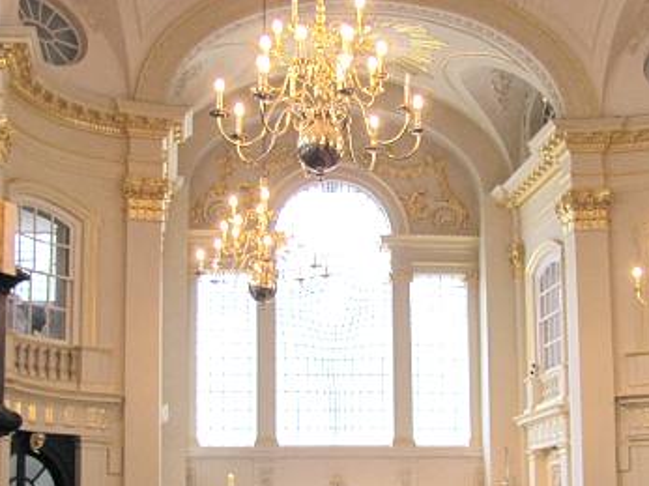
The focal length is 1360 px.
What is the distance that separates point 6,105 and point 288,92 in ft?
26.1

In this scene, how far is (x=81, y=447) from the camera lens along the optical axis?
748 inches

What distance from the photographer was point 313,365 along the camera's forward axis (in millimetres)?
25859

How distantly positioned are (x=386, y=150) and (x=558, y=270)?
479cm

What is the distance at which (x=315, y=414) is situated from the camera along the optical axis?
2567 cm

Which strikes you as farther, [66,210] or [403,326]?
[403,326]

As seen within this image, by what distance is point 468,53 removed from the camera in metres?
23.7

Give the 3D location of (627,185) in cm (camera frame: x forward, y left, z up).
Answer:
(2122, -474, 89)

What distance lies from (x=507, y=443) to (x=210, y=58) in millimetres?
8961

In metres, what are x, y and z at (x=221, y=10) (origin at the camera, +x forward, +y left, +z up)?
(20.86, 1.56, 3.54)

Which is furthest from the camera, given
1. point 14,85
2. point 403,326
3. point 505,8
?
point 403,326

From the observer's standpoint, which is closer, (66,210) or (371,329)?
(66,210)

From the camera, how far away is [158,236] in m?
20.1

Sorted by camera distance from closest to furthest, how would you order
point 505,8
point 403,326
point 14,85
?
1. point 14,85
2. point 505,8
3. point 403,326

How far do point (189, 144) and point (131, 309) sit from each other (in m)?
6.64

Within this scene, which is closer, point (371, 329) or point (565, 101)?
point (565, 101)

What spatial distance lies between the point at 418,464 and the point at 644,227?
7.00 m

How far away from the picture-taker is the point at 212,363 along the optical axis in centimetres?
2544

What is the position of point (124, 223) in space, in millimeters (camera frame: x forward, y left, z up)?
(20054, 2933, 285)

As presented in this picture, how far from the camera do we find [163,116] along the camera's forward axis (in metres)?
20.3

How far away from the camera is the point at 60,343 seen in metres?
19.0

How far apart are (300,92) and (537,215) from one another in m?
14.1

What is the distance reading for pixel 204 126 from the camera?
84.4 feet
